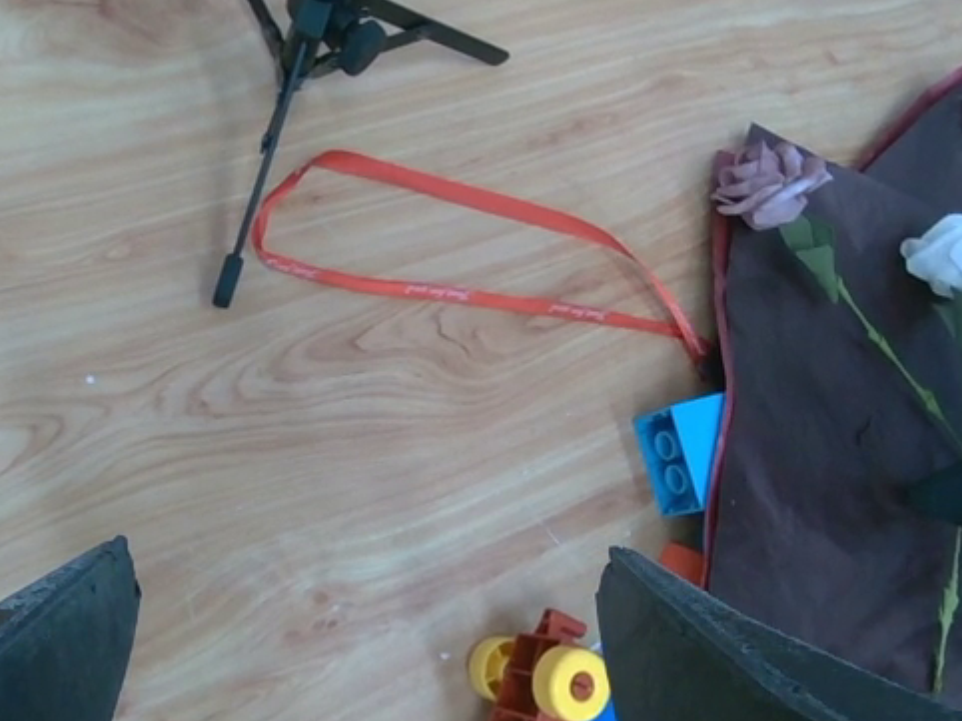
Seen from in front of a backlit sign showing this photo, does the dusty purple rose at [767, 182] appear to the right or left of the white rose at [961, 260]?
left

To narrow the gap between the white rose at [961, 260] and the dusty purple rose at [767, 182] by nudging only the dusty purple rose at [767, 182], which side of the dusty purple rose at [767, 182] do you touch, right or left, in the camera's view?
left

